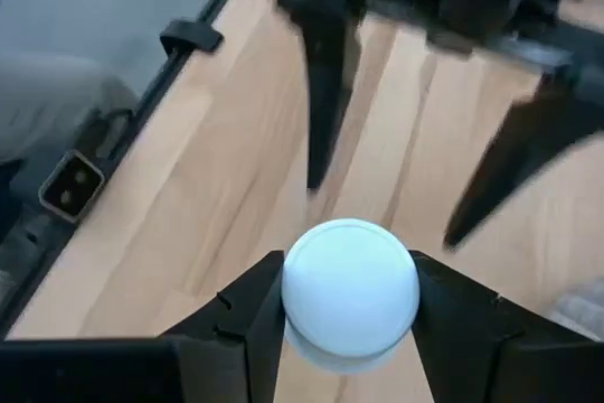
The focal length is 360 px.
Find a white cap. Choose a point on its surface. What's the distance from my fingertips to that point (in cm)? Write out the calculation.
Where the fingertips would meet: at (343, 266), depth ≈ 10.9 cm
White cap: at (349, 278), depth ≈ 9.3 cm
Ahead = object depth - fingertip depth = 9.3 - 10.9 = -1.6 cm
Right of the fingertips ≈ 0.0 cm
Down from the fingertips ≈ 0.0 cm
Straight-line distance = √(ahead² + right² + down²) = √((-1.6)² + 0.0² + 0.0²) = 1.6 cm
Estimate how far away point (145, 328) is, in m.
0.254
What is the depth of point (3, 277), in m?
0.599
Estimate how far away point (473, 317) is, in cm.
6.6
